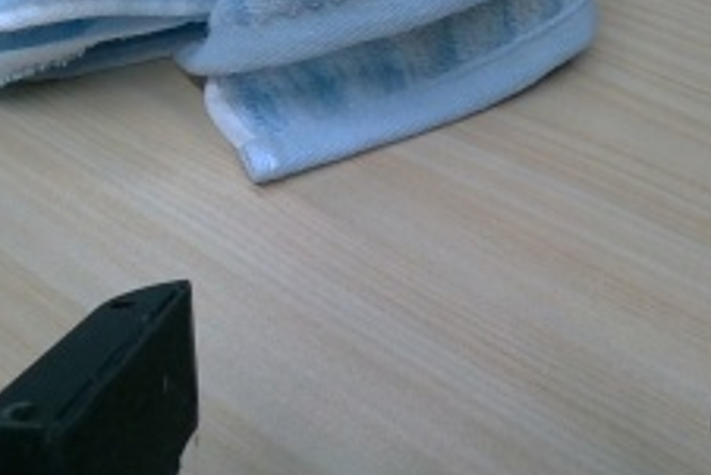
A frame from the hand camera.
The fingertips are 3.9 cm off the table.
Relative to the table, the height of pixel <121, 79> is 0.0 cm.
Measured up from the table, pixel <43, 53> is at 1.6 cm.
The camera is 13.2 cm above the table.
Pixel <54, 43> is 1.8 cm above the table.
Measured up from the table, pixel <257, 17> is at 3.2 cm.
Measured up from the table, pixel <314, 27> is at 2.9 cm.
